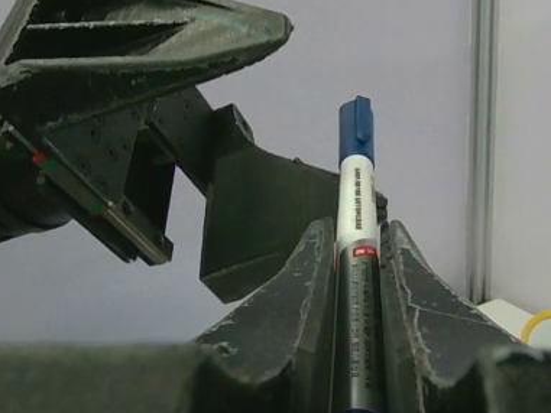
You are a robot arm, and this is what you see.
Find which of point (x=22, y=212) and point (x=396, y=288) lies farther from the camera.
Point (x=22, y=212)
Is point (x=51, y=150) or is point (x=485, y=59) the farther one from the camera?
Point (x=485, y=59)
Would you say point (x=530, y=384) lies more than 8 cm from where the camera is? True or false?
False
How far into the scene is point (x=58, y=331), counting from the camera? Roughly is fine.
75 cm
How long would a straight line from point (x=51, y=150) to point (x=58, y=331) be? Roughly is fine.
60 cm
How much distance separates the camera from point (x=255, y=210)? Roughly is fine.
25 cm
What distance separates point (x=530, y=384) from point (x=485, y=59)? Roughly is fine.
95 cm
